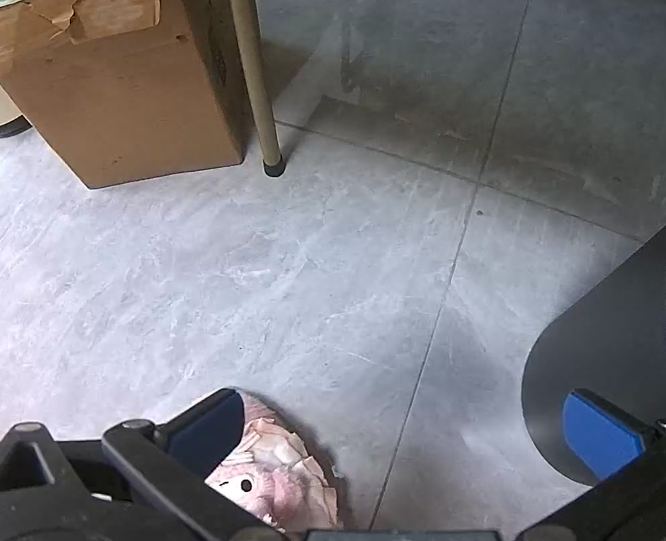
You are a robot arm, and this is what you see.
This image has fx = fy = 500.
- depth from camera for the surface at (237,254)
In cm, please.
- 52.9 centimetres
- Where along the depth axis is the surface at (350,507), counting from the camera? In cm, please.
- 43.9 centimetres
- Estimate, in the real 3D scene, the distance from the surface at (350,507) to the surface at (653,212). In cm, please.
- 48.9 centimetres
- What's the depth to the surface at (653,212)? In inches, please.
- 20.5 inches
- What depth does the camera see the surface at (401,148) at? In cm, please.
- 56.4 centimetres
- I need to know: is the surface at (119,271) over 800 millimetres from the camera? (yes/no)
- No
